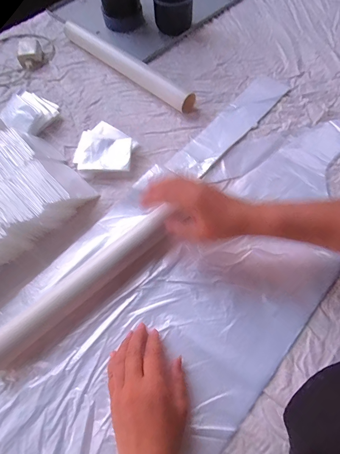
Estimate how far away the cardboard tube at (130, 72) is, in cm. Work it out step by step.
Opposite edges: (64, 28), (194, 107)
Actual span ≈ 30.9 cm
Span in the image = √((194 − 64)² + (107 − 28)²) = 152 px
Focal length ≈ 280 px
Distance = focal length × actual span / span in the image = 280 × 30.9 / 152 = 56.9 cm
